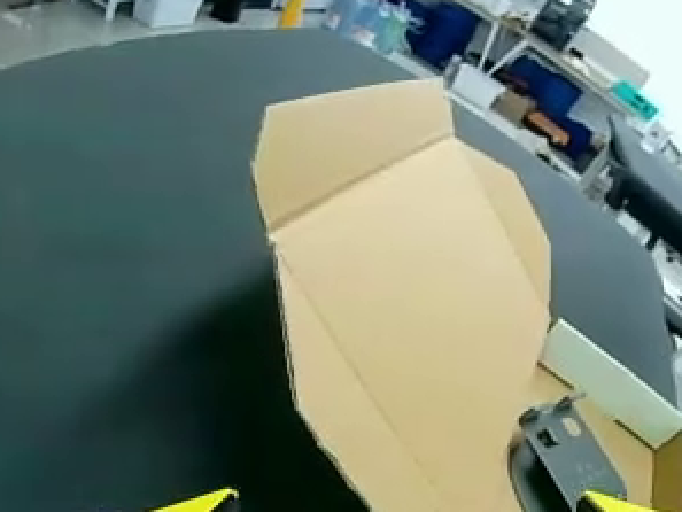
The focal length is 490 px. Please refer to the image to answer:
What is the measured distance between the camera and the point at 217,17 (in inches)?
122.69

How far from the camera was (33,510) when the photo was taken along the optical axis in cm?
14.0

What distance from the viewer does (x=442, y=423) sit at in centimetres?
17.9

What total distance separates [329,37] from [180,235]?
1.907ft

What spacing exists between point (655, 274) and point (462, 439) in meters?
0.572

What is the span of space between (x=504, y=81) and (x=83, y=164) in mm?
4428

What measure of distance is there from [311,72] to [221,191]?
1.022 ft

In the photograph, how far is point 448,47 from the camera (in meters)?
4.186

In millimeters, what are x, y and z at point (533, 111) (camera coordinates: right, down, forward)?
(1662, -1341, 3959)

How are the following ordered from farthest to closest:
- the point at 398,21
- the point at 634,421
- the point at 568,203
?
the point at 398,21 → the point at 568,203 → the point at 634,421

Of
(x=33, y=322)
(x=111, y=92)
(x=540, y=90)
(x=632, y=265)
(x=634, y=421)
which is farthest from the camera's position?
(x=540, y=90)

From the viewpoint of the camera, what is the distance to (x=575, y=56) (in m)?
3.865

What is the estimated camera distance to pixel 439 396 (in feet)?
0.608

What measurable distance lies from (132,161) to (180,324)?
146 millimetres

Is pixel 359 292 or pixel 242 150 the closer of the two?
pixel 359 292

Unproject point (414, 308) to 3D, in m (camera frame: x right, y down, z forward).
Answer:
(0.030, 0.021, 0.195)

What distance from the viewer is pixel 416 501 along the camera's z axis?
144 mm

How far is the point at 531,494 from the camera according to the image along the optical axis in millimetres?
227

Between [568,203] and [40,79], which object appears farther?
[568,203]

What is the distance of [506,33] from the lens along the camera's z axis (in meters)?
3.959

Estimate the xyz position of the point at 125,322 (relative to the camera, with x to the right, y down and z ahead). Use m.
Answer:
(-0.108, 0.029, 0.223)

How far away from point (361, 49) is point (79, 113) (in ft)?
1.787

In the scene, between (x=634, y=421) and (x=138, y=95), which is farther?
(x=138, y=95)
